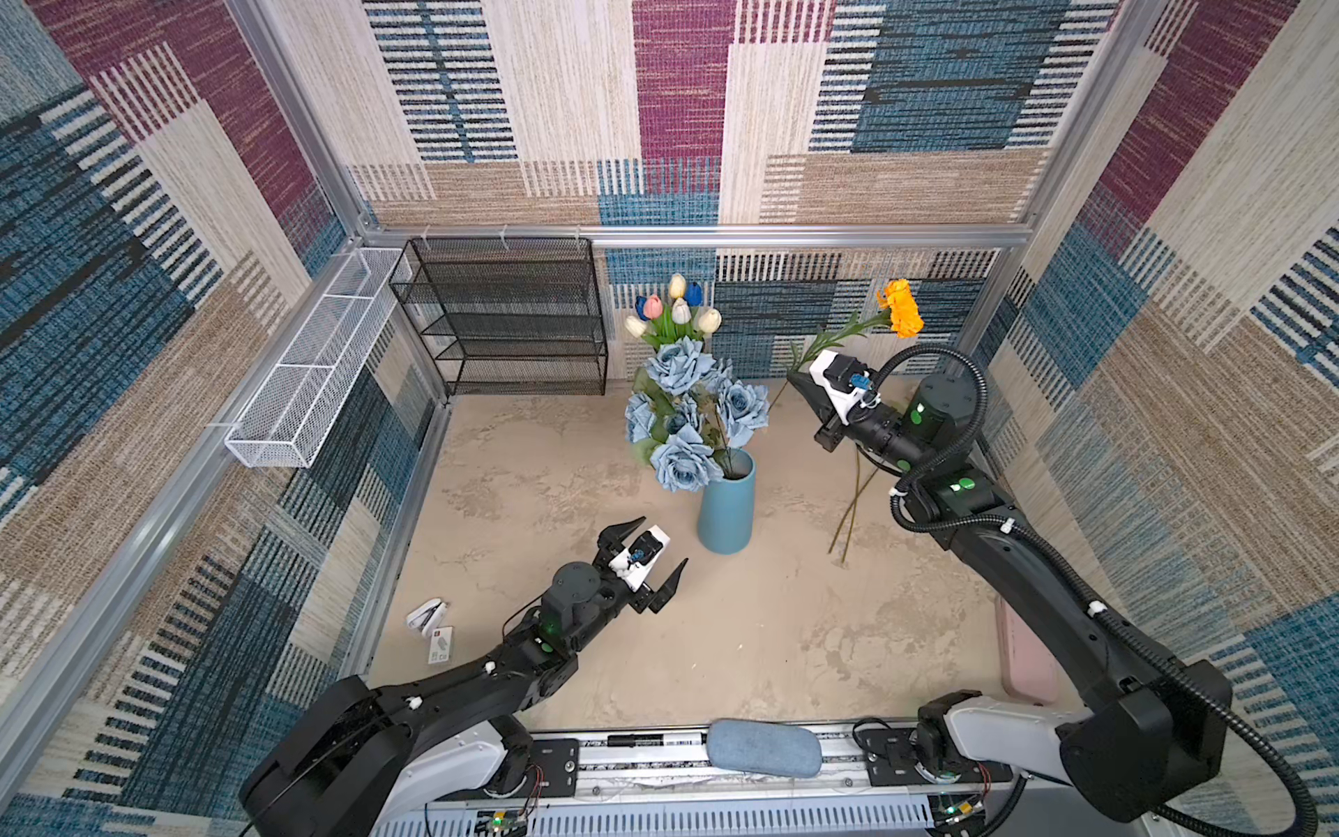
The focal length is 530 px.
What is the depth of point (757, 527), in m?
0.996
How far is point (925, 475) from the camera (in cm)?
57.7
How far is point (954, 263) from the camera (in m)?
1.066
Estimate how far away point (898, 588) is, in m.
0.922
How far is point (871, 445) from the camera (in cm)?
62.8
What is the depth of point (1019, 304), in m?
1.032
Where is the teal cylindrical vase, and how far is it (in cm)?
(727, 506), 83.7 cm
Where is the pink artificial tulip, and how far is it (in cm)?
(653, 308), 93.2 cm
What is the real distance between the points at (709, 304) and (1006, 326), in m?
0.605
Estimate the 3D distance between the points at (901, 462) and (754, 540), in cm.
42.3
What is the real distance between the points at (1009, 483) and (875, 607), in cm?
43.2
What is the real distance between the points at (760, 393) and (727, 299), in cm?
44.2
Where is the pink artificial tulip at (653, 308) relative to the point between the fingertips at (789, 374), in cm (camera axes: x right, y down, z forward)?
-19.0, -14.3, 23.3
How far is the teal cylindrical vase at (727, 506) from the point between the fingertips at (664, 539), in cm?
11.3
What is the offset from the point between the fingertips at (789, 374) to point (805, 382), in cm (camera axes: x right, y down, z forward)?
1.4, 1.3, -3.0
